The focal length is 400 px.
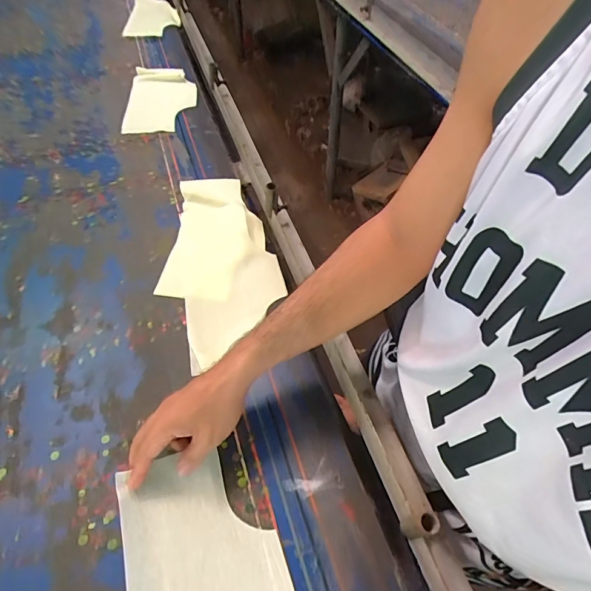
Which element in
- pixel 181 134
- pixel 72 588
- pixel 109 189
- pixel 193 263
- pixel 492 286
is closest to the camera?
pixel 492 286

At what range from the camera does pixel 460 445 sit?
0.351m

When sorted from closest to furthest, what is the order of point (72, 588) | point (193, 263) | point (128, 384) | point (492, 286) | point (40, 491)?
1. point (492, 286)
2. point (72, 588)
3. point (40, 491)
4. point (128, 384)
5. point (193, 263)

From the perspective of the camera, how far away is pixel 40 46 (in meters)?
1.040

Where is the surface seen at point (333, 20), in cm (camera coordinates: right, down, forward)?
(14.6, -104.7, 152.6)

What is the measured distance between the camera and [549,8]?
21.3 cm

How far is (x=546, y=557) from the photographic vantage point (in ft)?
0.918

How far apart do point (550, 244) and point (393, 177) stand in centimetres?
170.0

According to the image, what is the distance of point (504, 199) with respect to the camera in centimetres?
24.6

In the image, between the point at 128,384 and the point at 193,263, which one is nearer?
the point at 128,384

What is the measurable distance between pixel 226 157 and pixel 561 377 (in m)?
0.745

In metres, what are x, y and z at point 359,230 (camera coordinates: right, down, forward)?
(0.072, -0.073, 0.448)

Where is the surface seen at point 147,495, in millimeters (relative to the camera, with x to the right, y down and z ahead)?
(-160, 216, 433)

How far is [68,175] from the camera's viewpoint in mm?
762

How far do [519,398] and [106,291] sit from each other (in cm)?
55.5

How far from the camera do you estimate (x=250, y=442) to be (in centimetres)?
48.1

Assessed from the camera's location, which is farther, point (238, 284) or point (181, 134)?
point (181, 134)

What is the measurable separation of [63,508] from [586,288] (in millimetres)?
522

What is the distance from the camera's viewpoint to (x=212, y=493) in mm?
443

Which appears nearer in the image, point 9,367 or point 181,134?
point 9,367

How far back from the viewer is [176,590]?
1.292 feet

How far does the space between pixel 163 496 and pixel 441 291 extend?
0.359 m

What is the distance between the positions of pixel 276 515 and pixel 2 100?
3.546 feet
